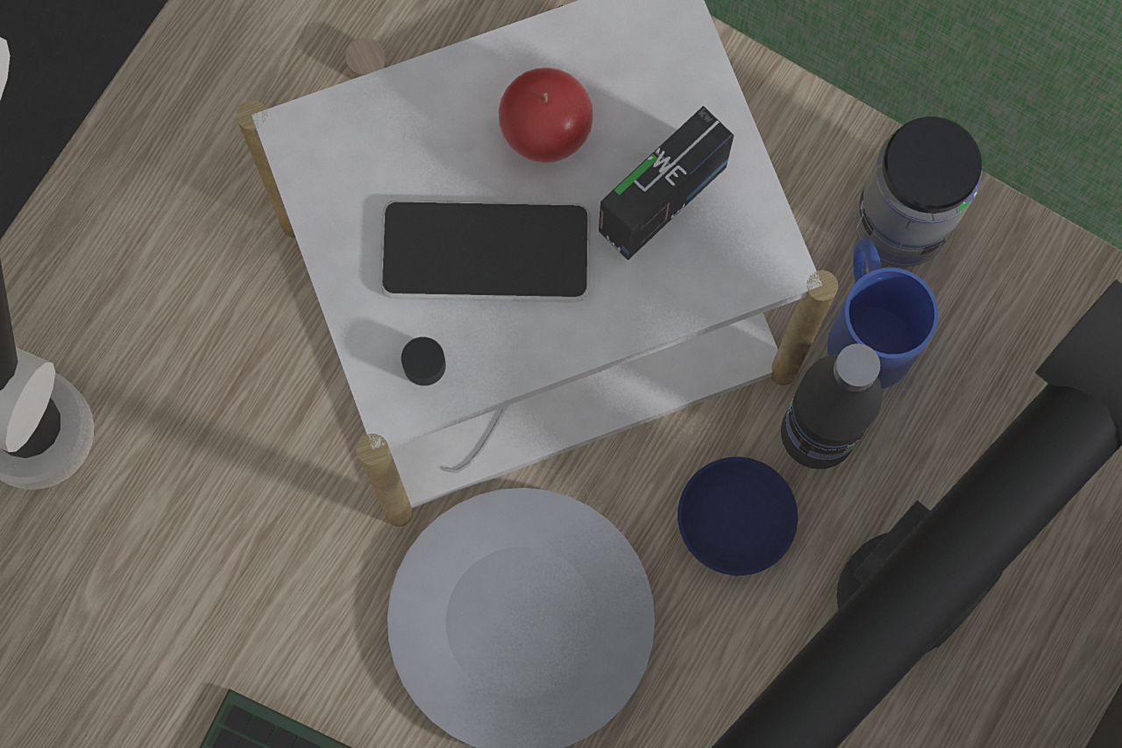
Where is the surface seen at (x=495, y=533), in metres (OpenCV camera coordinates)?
(-0.051, 0.124, 1.707)

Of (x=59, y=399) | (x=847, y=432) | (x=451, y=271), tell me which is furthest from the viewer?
(x=59, y=399)

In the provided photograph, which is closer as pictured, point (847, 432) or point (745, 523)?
point (847, 432)

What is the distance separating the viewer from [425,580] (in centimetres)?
169.5

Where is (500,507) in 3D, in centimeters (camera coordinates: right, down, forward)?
(-4.6, 10.3, 170.5)

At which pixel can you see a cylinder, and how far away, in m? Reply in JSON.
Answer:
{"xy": [365, 57], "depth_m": 1.776}

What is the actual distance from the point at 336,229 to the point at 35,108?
3.971 feet

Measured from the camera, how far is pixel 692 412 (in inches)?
68.42

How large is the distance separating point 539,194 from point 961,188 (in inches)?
12.99

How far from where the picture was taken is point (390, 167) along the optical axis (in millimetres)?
1507

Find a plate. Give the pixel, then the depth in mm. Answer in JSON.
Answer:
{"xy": [521, 620], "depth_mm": 1697}

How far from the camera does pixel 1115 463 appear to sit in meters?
1.730

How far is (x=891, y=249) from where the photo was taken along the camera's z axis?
1.722 meters

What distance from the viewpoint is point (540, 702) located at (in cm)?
168.0

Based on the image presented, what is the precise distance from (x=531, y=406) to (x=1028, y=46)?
2.419 feet

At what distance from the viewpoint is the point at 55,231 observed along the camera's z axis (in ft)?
5.805

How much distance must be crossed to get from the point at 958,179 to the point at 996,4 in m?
0.555

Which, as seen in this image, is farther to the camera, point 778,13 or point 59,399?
point 778,13

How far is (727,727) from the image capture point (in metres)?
1.683
